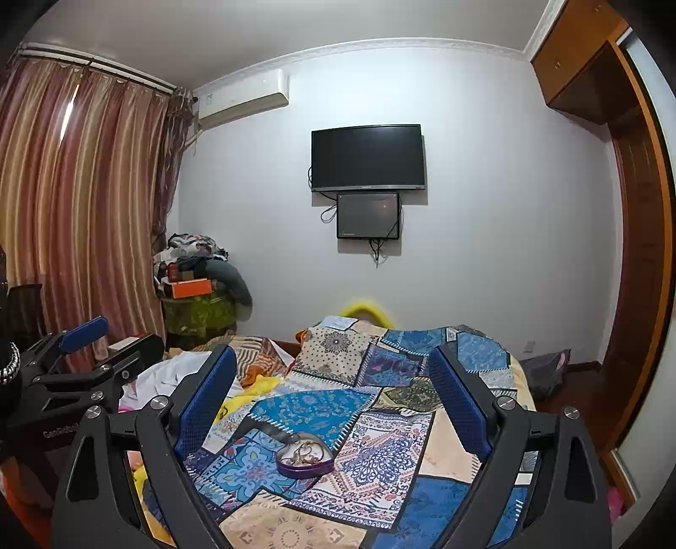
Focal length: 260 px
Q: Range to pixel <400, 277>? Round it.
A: 5 feet
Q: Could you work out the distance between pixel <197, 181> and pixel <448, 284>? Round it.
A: 7 feet
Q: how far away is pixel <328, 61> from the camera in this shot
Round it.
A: 5 feet
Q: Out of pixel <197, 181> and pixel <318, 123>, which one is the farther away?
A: Pixel <197, 181>
